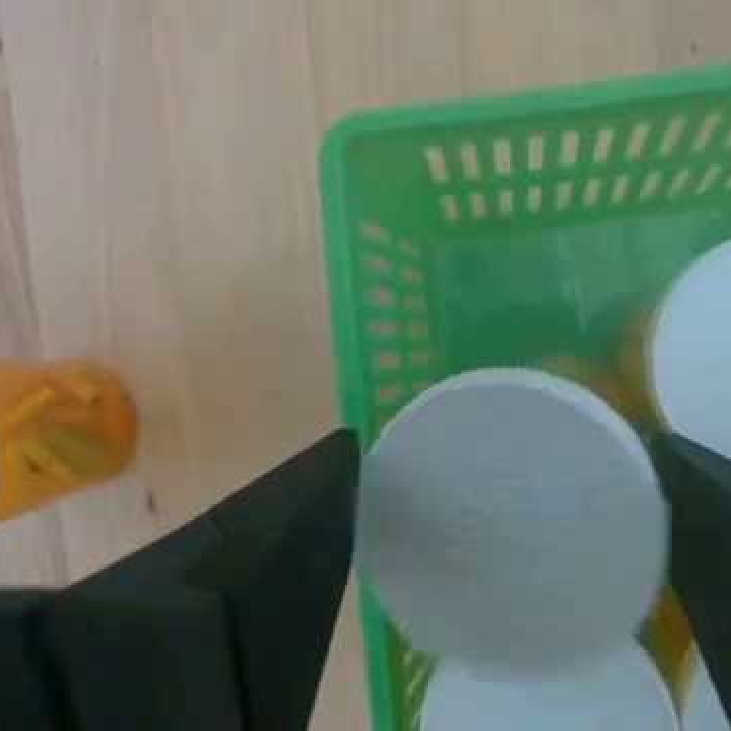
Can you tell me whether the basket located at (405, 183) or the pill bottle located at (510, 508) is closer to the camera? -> The pill bottle is nearer.
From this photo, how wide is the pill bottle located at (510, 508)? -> About 4.2 cm.
